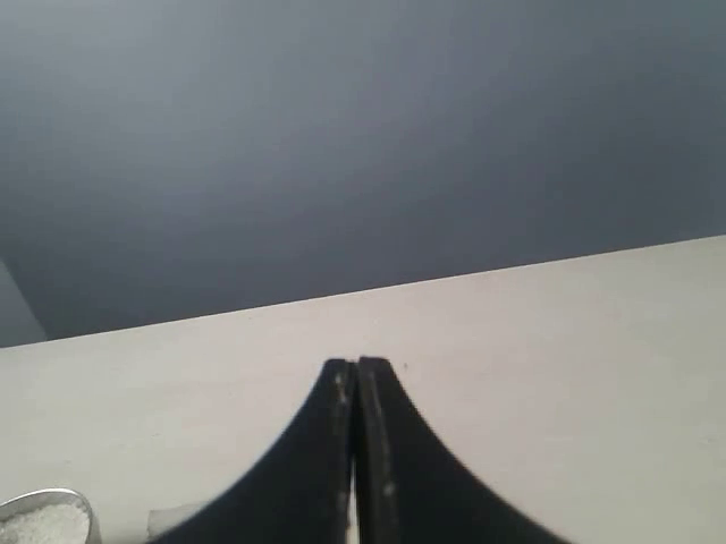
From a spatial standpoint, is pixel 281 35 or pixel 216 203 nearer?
pixel 281 35

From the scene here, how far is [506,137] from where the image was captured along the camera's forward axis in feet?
2.995

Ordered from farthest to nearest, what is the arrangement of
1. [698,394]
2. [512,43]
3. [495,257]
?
[495,257] → [512,43] → [698,394]

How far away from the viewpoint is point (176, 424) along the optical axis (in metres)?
0.604

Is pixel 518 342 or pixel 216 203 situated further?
pixel 216 203

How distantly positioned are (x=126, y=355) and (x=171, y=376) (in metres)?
0.118

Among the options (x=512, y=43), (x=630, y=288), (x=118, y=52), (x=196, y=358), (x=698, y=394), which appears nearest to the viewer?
(x=698, y=394)

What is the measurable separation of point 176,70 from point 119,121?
0.147 m

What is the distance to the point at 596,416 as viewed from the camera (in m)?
0.477

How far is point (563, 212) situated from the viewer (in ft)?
3.153

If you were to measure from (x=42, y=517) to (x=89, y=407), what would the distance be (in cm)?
23.4

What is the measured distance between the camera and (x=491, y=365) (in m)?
0.567

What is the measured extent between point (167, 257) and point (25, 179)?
29.0 centimetres

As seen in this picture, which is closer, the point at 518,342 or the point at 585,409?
the point at 585,409

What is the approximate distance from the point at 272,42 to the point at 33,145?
490 millimetres

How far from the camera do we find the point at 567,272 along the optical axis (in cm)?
69.1

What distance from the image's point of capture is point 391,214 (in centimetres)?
100.3

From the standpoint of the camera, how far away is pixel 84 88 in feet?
3.117

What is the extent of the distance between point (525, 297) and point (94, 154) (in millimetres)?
791

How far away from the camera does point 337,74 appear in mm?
895

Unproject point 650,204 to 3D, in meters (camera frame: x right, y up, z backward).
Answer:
(0.479, 0.074, -0.936)

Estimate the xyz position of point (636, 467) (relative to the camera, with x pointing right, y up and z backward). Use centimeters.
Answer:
(20.6, -16.4, -42.3)

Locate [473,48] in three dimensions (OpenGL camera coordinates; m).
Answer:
(0.170, 0.305, -0.853)
